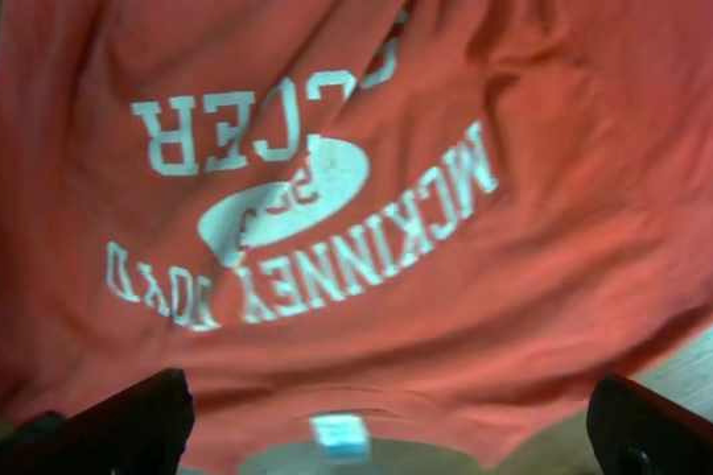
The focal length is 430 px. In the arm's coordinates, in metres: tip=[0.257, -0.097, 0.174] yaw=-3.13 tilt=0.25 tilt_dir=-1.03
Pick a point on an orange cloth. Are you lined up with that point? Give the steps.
Orange cloth: pixel (391, 210)
Going straight down, the gripper lands at: (428, 230)
Gap right in the picture ≈ -0.025 m
Gap up in the picture ≈ 0.012 m
Picture right, in the arm's axes = (cos(yaw), sin(yaw)) = (cos(-3.13), sin(-3.13)) = (-1.000, -0.012)
Picture up, in the arm's axes = (-sin(yaw), cos(yaw)) = (0.012, -1.000)
Move = gap right · picture right + gap up · picture up = -0.025 · (-1.000, -0.012) + 0.012 · (0.012, -1.000) = (0.025, -0.012) m
Goal = tip + move = (0.257, -0.097) + (0.025, -0.012) = (0.282, -0.109) m
Length of the move = √(0.025² + (-0.012)²) = 0.028 m
Lined up (within 0.02 m)? 0.028 ≥ 0.02, so no
